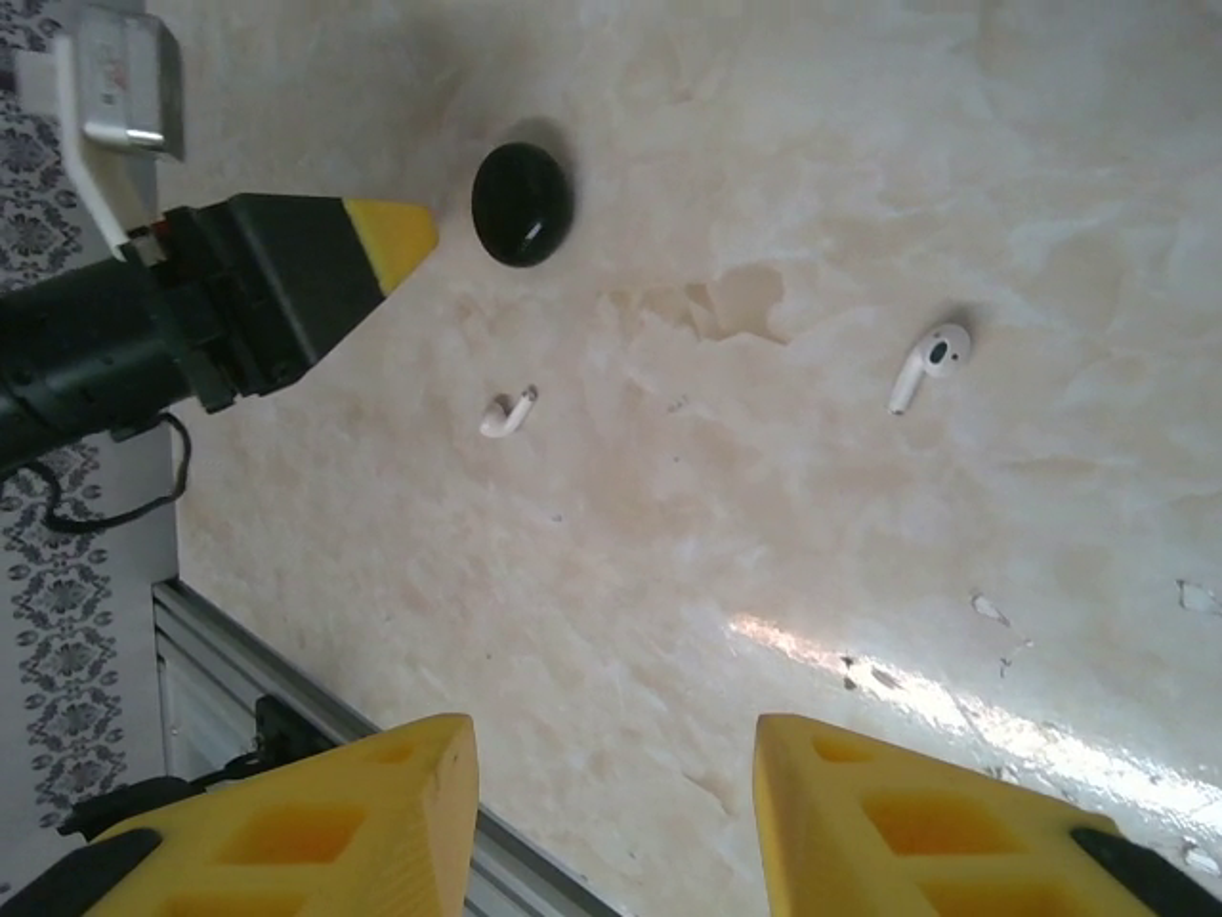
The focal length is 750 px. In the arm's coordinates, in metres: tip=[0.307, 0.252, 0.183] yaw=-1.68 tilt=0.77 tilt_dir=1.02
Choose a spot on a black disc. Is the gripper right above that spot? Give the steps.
Black disc: at (524, 191)
Spot straight below the gripper: (992, 519)
Error right in the image: about -0.173 m
Error up in the image: about 0.114 m
Image right, in the arm's axes = (cos(yaw), sin(yaw)) = (cos(-1.68), sin(-1.68)) = (-0.109, -0.994)
Image up, in the arm's axes = (-sin(yaw), cos(yaw)) = (0.994, -0.109)
Move = error right * image right + error up * image up = -0.173 * (-0.109, -0.994) + 0.114 * (0.994, -0.109) = (0.132, 0.160) m
New position = tip + move = (0.307, 0.252) + (0.132, 0.160) = (0.439, 0.412) m
Length of the move = sqrt(0.132^2 + 0.160^2) = 0.207 m
Lined up (within 0.02 m)? 0.207 >= 0.02, so no
